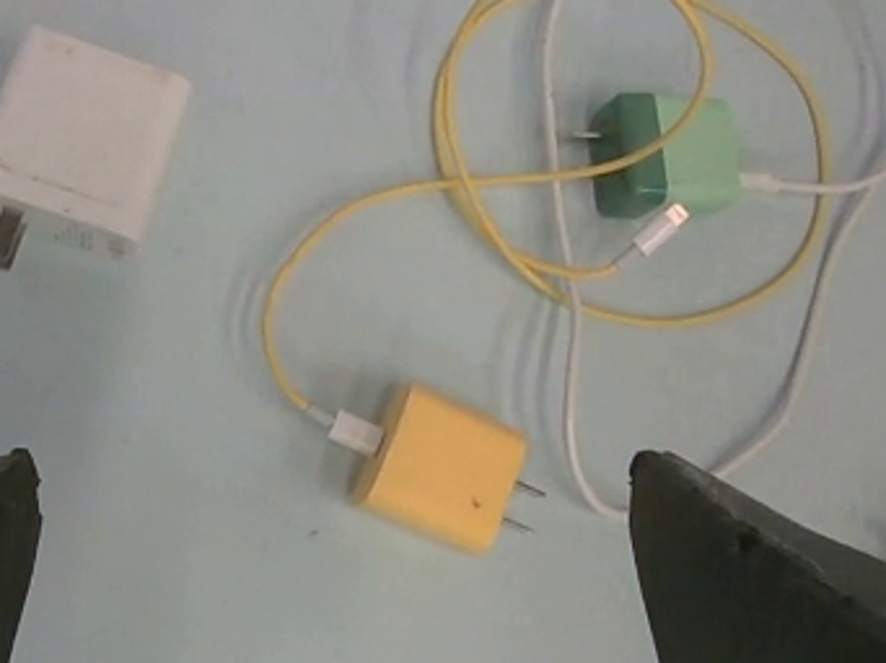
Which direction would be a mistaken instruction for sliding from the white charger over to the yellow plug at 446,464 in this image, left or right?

left

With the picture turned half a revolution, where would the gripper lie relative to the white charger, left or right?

left

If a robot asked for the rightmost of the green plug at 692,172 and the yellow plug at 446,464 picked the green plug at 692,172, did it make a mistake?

no

